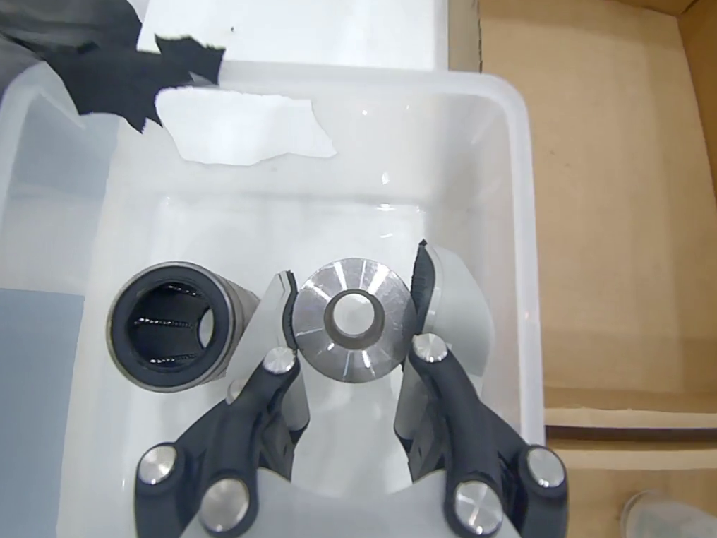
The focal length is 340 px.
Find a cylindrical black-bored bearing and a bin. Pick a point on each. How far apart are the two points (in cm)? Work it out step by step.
Cylindrical black-bored bearing: at (169, 325), depth ≈ 15.0 cm
Bin: at (505, 212), depth ≈ 12.4 cm
Offset across the image ≈ 14.7 cm
Depth offset = 15.0 − 12.4 = 2.6 cm
Straight-line distance = √(offset across the image² + depth offset²) = √(14.7² + 2.6²) = 14.9 cm
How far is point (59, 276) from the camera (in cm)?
14.7
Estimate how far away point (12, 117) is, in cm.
11.5
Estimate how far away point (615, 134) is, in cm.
23.2
